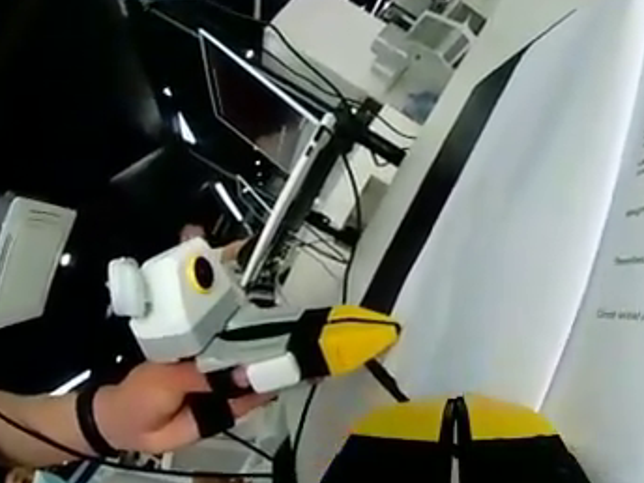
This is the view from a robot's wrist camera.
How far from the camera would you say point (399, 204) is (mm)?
Approximately 441mm.
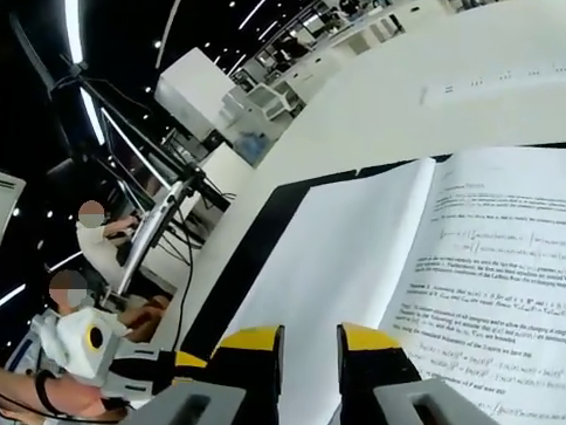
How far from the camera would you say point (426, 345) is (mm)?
Approximately 100mm.
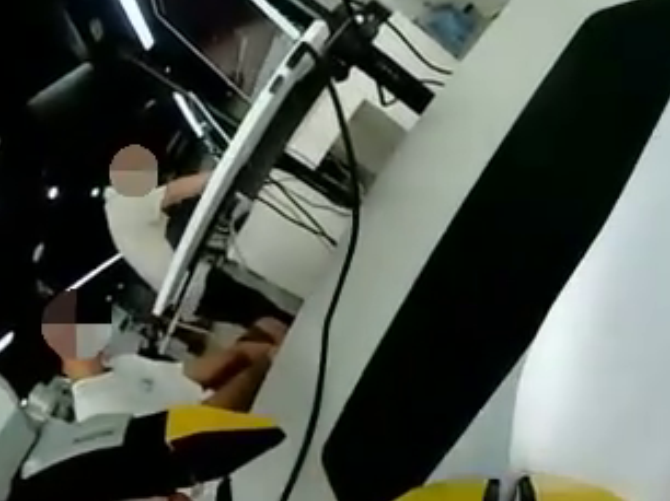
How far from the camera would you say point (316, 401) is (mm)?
Approximately 274mm.
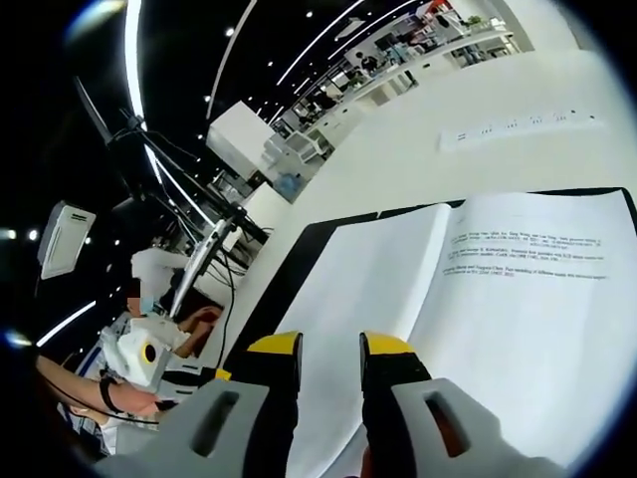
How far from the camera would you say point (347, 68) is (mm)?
Approximately 3715mm.
